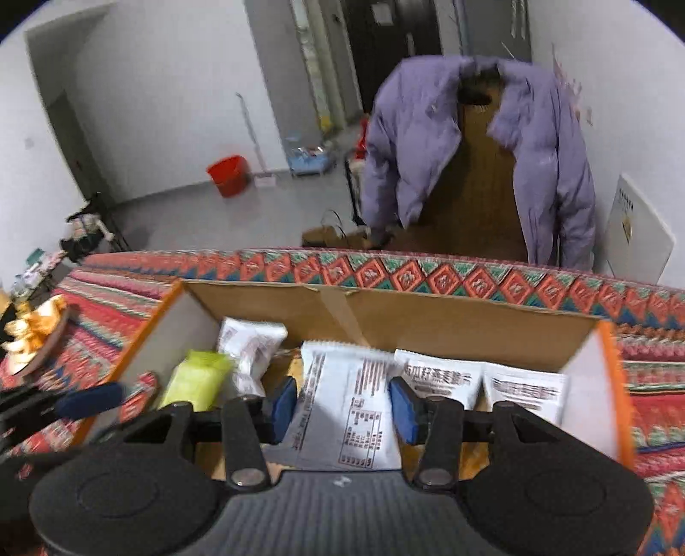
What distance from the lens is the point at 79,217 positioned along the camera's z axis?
153.3 cm

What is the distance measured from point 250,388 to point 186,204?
118.73 inches

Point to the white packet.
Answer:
[349,411]

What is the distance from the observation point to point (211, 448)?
8.25 inches

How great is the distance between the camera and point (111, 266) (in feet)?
1.541

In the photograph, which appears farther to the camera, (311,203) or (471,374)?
(311,203)

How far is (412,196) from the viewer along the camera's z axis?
0.860m

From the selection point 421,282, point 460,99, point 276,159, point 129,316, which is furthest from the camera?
point 276,159

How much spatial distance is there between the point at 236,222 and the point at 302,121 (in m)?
1.210

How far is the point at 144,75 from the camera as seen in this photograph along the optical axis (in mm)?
1877

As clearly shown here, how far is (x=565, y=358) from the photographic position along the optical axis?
0.587 ft

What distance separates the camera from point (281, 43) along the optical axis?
1.931 metres

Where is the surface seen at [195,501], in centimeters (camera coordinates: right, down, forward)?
(-2.7, 3.5, 4.5)

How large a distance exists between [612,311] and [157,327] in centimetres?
40.6

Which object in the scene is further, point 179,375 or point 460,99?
point 460,99

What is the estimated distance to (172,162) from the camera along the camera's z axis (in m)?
2.610

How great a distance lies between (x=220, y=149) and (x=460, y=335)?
2.885m

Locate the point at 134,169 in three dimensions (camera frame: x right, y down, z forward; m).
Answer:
(-2.378, -1.580, 2.773)
